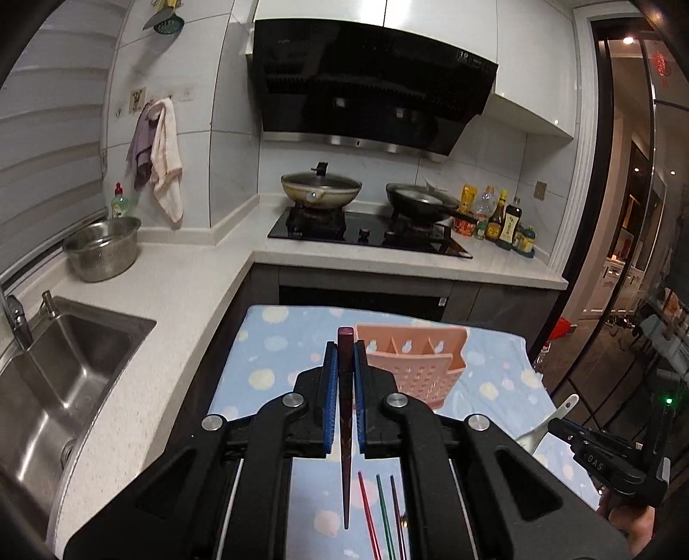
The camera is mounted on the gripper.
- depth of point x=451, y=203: 38.3 inches
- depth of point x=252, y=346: 19.6 inches
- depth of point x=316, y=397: 3.1 inches
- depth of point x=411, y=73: 28.2 inches
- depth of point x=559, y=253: 37.6 inches
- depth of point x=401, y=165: 48.3 inches
